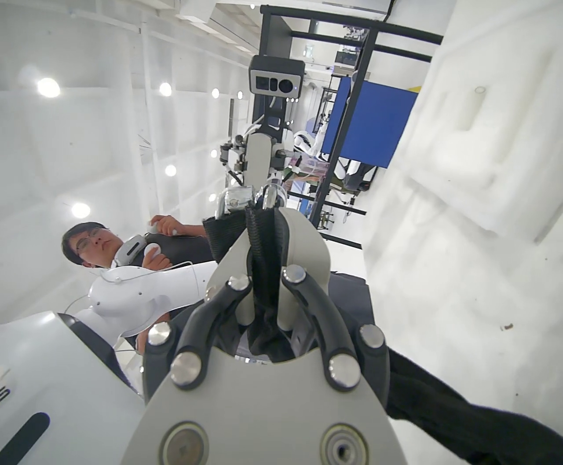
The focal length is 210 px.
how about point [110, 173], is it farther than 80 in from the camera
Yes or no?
yes

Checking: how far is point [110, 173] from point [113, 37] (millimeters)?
~2381 mm

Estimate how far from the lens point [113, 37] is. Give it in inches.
~134.1 in

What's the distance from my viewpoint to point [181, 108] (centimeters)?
~472.1 cm

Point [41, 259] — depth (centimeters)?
~311.7 cm

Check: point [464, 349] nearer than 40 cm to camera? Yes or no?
yes

